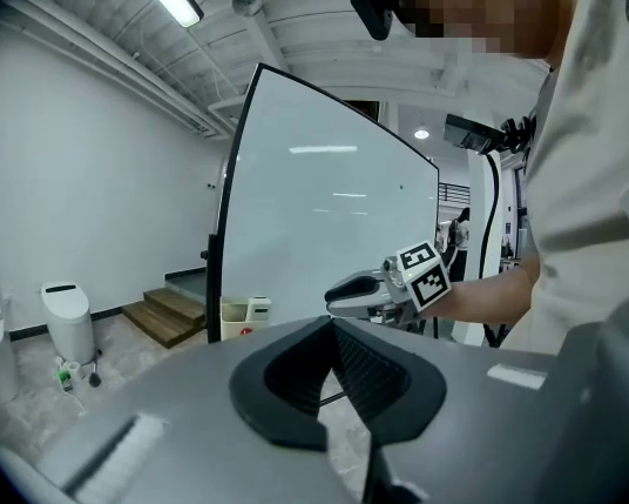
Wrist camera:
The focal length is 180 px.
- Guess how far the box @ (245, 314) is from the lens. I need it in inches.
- The box @ (245, 314) sits about 17.1 in away.
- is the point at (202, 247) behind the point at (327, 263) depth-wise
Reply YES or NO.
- YES
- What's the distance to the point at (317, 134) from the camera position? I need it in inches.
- The depth is 20.9 in.
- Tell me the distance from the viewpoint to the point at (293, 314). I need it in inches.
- Depth: 22.9 in.
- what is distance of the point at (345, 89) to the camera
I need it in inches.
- Depth: 52.2 in.
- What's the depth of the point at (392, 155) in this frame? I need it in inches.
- The depth is 28.4 in.
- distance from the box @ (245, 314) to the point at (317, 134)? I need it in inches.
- Looks like 23.5 in.
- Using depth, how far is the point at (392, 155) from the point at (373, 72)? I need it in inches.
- It's about 56.8 in.
